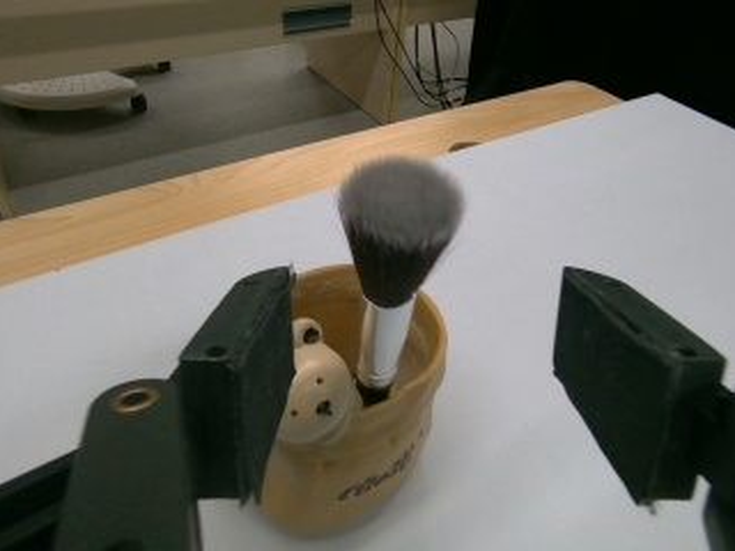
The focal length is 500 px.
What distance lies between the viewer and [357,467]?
0.555 ft

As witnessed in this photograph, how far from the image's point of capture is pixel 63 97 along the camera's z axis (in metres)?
1.526

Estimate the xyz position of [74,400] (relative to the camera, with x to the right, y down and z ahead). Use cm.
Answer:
(-13.8, 5.9, 23.5)

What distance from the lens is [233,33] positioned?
4.275ft

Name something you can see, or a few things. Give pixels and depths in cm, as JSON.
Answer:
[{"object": "makeup brush", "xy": [398, 246], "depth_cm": 9.2}]

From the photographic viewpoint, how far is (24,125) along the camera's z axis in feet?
5.249

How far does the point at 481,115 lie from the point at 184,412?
509mm

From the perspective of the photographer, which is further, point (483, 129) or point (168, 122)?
point (168, 122)

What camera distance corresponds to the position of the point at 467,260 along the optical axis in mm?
325

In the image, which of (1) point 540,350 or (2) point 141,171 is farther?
(2) point 141,171

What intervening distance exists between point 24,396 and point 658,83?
1387mm

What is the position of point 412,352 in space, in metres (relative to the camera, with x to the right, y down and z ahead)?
(0.018, 0.031, 0.198)

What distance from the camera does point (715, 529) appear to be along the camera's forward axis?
0.210 feet

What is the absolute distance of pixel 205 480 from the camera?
73mm

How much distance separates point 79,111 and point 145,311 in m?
1.743

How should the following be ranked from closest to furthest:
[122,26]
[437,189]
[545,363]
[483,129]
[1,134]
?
[437,189] → [545,363] → [483,129] → [122,26] → [1,134]

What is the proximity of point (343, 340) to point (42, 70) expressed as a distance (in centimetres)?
127.7

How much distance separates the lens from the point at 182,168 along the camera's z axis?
1477 mm
